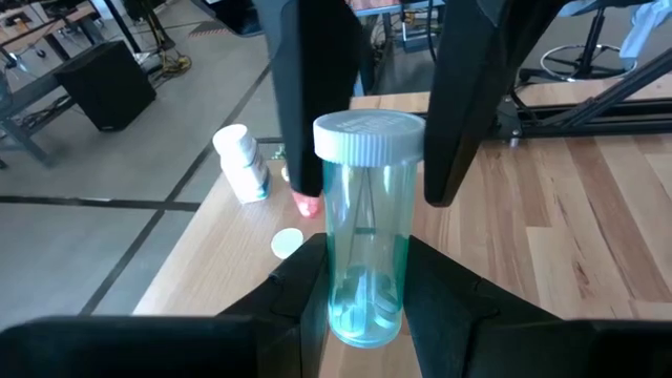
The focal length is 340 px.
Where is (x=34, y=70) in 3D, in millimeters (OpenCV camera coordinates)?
(-2949, -1174, 3262)

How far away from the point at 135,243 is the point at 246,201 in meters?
1.855

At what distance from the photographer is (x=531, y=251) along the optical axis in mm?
447

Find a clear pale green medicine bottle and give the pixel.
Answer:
[362, 242]

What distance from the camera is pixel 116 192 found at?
2.347 m

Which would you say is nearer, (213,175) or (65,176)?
(213,175)

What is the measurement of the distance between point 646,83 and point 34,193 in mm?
3463

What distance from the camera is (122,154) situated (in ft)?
8.944

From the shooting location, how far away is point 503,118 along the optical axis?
0.600 meters

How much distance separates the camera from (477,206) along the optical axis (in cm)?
52.0

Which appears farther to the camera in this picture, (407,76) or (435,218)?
(407,76)

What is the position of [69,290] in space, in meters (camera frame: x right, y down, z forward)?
(-1.401, 0.513, 1.754)

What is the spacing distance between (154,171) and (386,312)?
2705mm

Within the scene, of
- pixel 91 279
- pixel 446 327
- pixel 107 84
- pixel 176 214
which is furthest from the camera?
pixel 107 84

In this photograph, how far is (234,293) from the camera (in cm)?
31.9

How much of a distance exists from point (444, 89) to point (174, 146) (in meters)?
2.901

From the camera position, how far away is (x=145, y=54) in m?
3.961

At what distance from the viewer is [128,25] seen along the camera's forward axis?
436.7 centimetres
